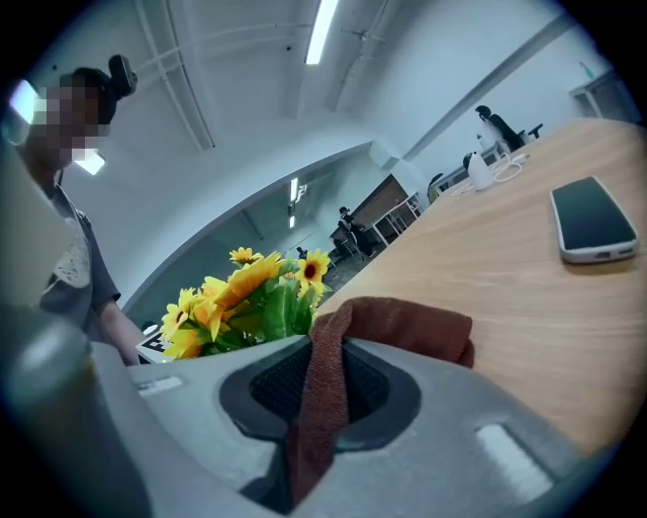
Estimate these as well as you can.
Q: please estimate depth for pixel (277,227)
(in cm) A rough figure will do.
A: 554 cm.
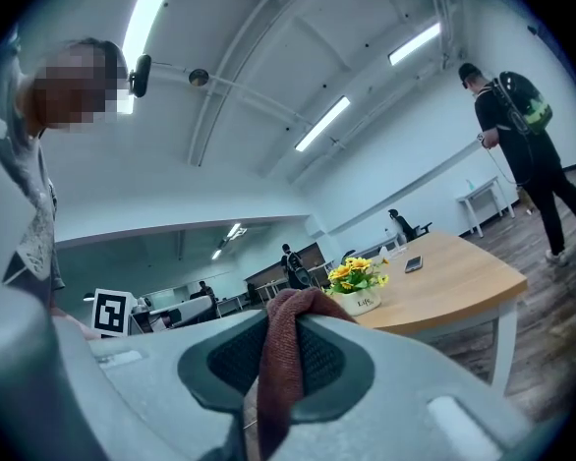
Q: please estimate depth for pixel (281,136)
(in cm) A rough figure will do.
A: 281 cm.
